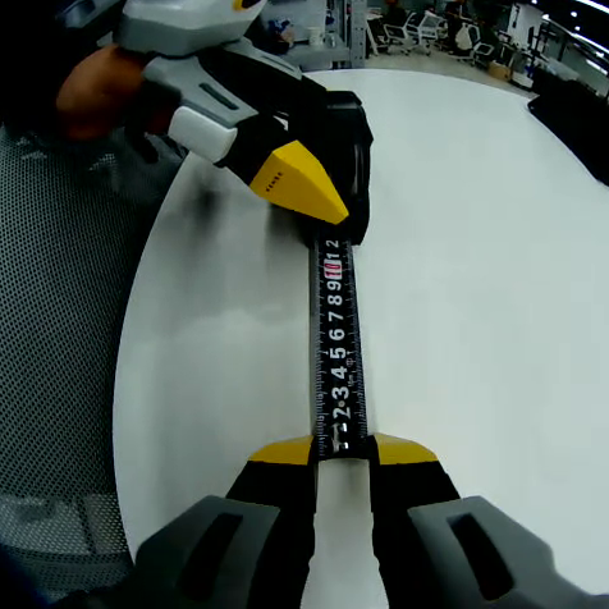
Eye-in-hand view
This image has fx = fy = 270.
- Quick check: the tape measure wider than 4.4 centimetres? Yes or no?
- no
